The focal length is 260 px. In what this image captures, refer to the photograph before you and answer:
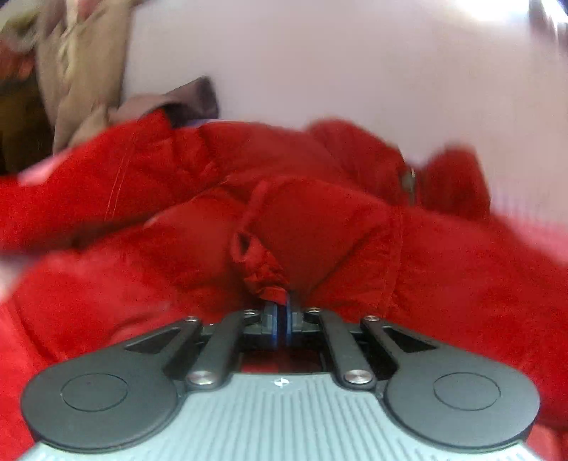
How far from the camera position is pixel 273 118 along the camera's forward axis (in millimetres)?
450

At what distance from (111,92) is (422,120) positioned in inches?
28.44

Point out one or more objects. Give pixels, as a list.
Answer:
- red jacket (319, 227)

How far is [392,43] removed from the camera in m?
0.303

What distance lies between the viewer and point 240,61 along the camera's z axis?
406 millimetres

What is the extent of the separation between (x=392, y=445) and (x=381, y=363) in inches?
1.38

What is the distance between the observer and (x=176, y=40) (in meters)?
0.407

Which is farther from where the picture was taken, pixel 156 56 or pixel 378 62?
pixel 156 56

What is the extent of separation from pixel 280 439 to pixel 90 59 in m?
0.754

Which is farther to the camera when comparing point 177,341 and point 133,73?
point 133,73

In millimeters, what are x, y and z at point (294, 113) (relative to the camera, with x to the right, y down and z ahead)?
(31, -232, 433)

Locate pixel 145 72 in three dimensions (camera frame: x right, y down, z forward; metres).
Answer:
(-0.318, -0.404, 0.467)

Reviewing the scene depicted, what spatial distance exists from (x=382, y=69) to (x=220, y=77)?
306 millimetres

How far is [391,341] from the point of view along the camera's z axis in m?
0.071

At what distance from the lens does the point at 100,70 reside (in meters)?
0.429

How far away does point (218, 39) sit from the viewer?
390mm

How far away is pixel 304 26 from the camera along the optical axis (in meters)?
0.335
